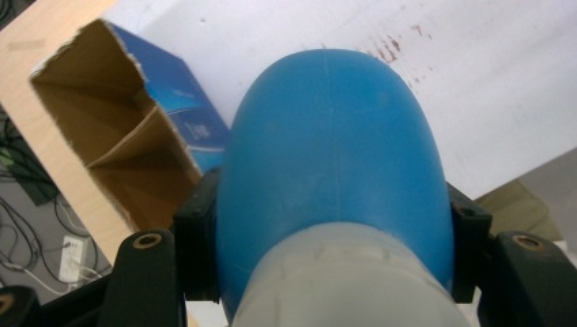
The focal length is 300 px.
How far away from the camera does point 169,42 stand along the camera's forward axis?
42.5 centimetres

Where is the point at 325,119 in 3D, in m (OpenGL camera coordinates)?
(0.010, 0.011, -0.076)

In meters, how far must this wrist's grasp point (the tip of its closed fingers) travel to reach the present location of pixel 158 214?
0.275

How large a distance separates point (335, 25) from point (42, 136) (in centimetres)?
49.8

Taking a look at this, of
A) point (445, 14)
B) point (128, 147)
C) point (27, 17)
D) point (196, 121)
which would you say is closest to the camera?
point (128, 147)

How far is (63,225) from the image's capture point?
1258mm

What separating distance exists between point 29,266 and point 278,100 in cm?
175.9

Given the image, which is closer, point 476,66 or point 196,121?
point 196,121

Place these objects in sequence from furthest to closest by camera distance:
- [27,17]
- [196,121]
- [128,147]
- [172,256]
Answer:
[27,17] > [196,121] > [128,147] > [172,256]

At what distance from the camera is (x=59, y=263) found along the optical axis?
1292 millimetres

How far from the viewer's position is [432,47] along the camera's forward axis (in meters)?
0.388

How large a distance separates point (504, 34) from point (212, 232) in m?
0.460

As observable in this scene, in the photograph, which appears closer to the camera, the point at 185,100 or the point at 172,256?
the point at 172,256

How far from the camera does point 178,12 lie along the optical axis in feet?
1.369

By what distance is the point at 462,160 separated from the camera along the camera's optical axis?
0.406 m

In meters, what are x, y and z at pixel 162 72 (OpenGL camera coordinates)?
(-0.138, 0.100, -0.322)

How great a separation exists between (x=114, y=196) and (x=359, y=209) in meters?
0.295

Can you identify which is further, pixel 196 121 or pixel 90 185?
pixel 90 185

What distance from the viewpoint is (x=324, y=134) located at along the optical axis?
0.074m

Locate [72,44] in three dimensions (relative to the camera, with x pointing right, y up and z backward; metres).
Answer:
(-0.203, 0.113, -0.275)

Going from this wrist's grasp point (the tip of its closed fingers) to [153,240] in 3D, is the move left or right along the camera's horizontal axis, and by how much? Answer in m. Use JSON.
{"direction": "left", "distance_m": 0.043}

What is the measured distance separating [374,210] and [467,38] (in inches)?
16.47

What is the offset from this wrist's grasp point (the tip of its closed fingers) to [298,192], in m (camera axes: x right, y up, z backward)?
(-0.007, 0.001, 0.044)

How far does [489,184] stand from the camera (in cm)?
40.7

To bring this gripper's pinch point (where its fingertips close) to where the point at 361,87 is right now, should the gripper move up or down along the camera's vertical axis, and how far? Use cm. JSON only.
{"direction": "up", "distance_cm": 2.8}

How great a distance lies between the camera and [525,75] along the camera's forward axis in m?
0.381
